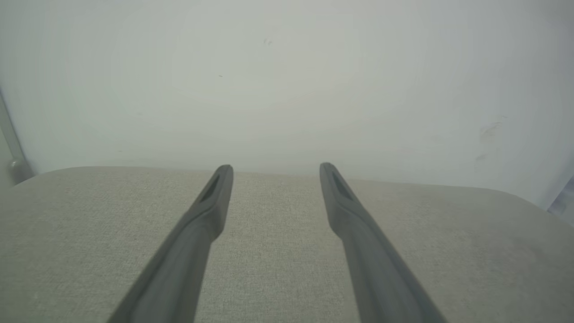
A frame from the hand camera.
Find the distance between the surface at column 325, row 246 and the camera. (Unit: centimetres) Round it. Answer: 28 centimetres
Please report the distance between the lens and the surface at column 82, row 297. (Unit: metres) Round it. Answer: 0.19 metres
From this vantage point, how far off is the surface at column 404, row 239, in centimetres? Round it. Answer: 31 centimetres
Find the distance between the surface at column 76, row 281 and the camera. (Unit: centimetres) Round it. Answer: 20 centimetres
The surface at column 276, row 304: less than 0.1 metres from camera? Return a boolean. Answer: false
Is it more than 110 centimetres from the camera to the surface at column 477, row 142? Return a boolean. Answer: false
